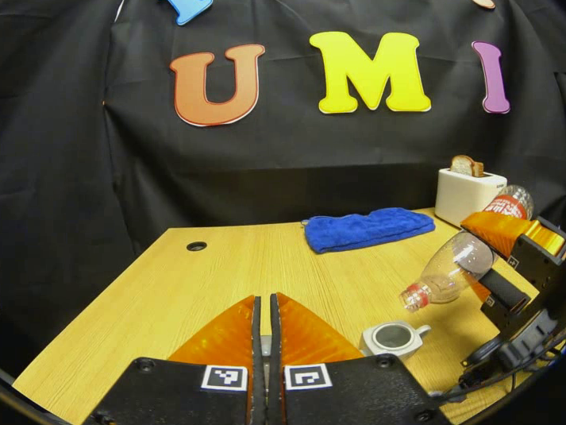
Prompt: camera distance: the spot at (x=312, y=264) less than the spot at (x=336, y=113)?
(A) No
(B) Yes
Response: (B) Yes

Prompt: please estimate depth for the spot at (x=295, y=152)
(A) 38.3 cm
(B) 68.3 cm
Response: (B) 68.3 cm

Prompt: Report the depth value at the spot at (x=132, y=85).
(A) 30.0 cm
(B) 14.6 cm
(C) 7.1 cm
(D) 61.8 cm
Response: (D) 61.8 cm

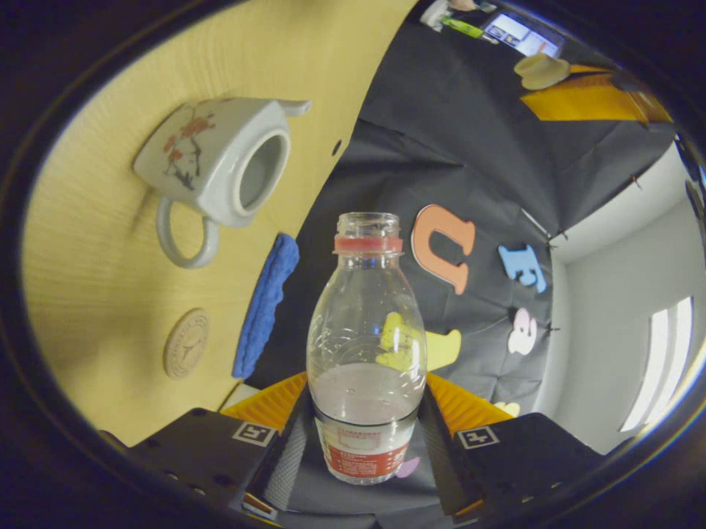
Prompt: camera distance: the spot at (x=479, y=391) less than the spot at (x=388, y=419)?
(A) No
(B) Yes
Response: (A) No

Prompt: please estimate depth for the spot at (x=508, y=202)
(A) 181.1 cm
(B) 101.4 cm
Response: (B) 101.4 cm

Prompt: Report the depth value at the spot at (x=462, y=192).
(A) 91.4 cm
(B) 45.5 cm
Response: (A) 91.4 cm

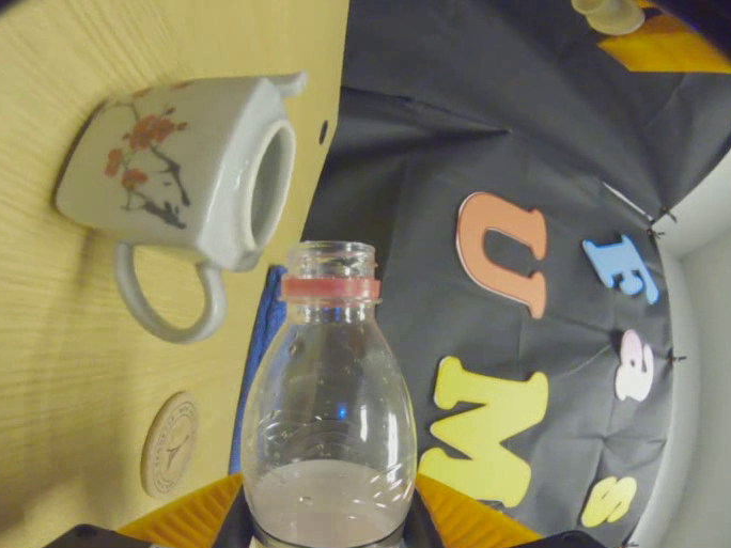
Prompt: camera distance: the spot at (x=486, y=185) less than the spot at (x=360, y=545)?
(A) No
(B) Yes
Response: (A) No

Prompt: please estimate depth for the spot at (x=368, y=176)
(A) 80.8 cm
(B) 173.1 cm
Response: (A) 80.8 cm

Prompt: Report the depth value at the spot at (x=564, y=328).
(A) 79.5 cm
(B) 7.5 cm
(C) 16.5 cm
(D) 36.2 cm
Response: (A) 79.5 cm

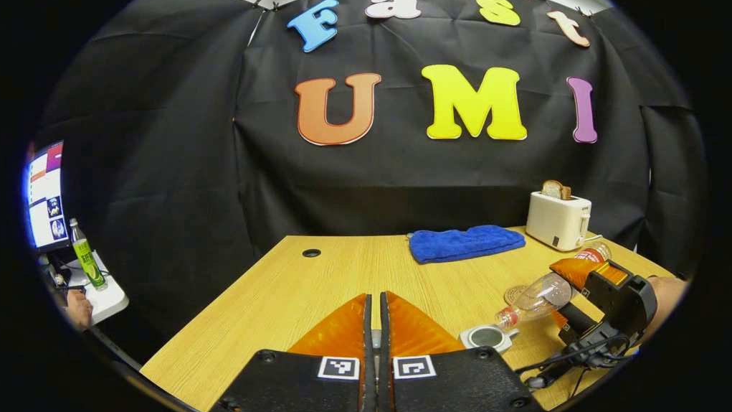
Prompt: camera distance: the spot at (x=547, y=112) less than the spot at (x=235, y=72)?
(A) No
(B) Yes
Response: (B) Yes

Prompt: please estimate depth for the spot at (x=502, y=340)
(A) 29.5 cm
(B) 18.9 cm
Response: (B) 18.9 cm

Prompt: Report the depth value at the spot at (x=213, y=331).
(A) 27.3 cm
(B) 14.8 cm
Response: (A) 27.3 cm

